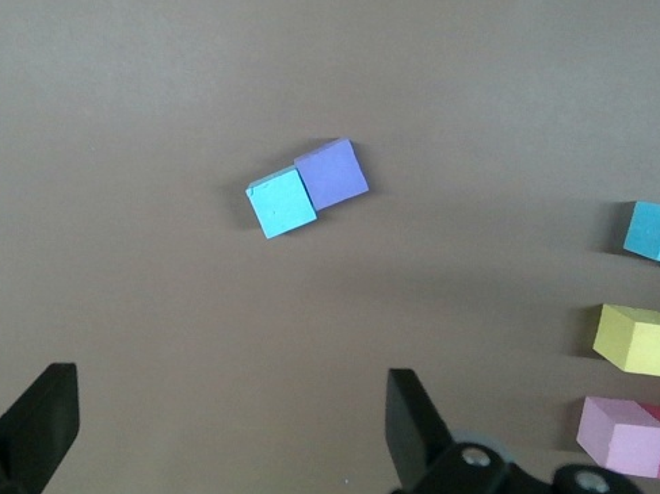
- the cyan block at <278, 195> depth (from camera): 22.2 inches
- gripper-frame offset to the purple block at <330, 171>: Right 3.1 inches / up 2.2 inches / forward 15.8 inches
- TCP correction for the cyan block at <278, 195>: Right 0.9 inches / up 1.2 inches
